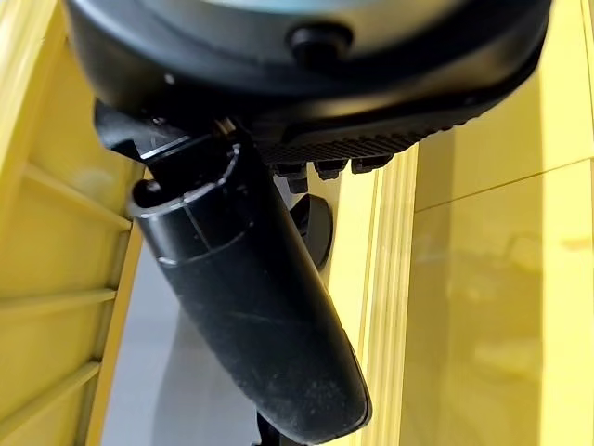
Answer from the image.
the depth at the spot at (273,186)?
0.067 m
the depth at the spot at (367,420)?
0.091 m
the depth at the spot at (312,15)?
0.045 m
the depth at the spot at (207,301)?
0.067 m
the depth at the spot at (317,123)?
0.062 m
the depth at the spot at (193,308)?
0.068 m
